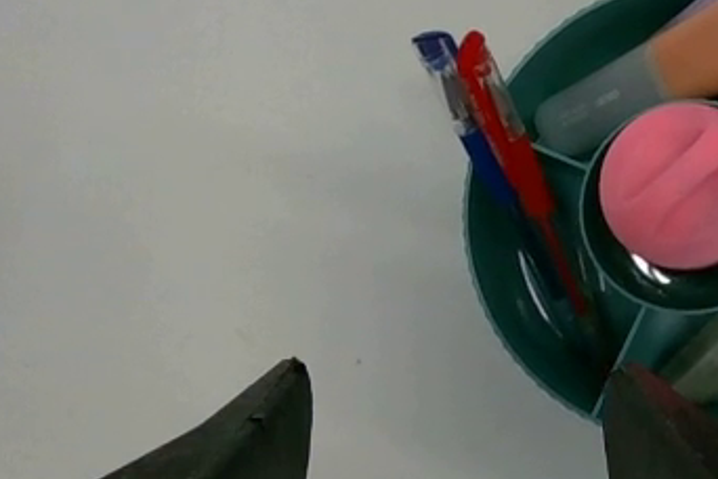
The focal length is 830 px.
> Determine how far the end effector tips are from the red pen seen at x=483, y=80. Measure in inches. No need to be exact.
approximately 5 inches
